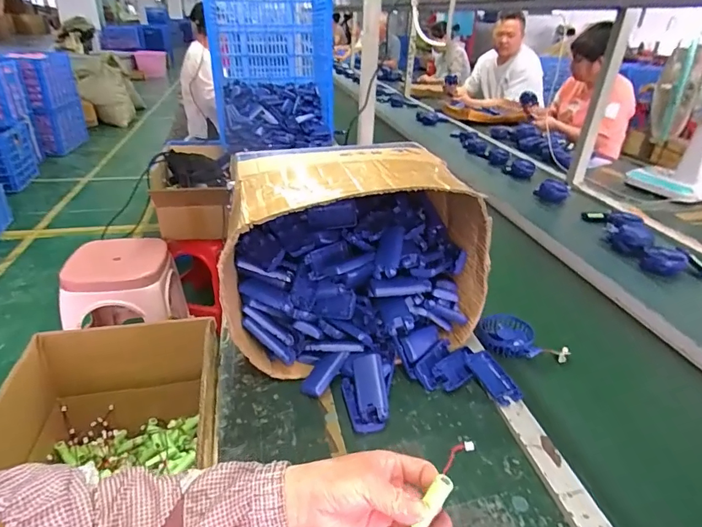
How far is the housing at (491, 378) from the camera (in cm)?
68.3
